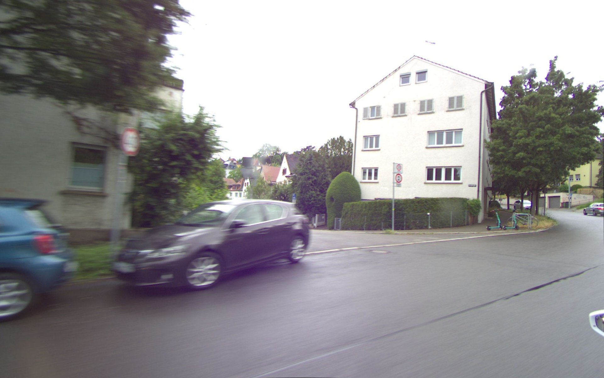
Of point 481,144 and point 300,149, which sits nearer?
point 481,144

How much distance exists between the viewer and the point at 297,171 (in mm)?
35259

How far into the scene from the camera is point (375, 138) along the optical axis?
33.0 meters

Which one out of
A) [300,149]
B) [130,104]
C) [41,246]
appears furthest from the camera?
[300,149]

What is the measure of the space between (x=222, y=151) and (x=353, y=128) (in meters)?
21.2

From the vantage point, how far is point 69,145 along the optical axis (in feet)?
30.6

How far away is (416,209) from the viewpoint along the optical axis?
21039 mm

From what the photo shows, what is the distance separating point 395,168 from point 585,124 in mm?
14324

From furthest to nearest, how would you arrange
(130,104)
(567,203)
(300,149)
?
1. (567,203)
2. (300,149)
3. (130,104)

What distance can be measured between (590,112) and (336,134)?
27978mm

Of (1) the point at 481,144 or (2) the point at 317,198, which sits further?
(2) the point at 317,198

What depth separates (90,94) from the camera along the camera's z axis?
6.10 m

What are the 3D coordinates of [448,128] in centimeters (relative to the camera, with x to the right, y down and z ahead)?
(1205, -507, 2595)

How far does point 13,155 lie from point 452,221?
73.1 feet

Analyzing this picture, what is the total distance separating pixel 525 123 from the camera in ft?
69.7

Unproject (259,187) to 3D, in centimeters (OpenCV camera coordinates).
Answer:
(-982, -85, 6826)

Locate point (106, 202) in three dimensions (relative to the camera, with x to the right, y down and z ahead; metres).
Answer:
(-6.18, 0.32, 9.66)

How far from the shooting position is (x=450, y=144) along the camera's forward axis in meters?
25.7

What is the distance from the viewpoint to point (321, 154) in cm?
4313

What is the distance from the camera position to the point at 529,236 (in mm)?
13257

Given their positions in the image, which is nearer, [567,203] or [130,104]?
[130,104]

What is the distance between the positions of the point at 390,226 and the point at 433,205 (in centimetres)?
320

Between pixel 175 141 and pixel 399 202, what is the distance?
51.7 ft
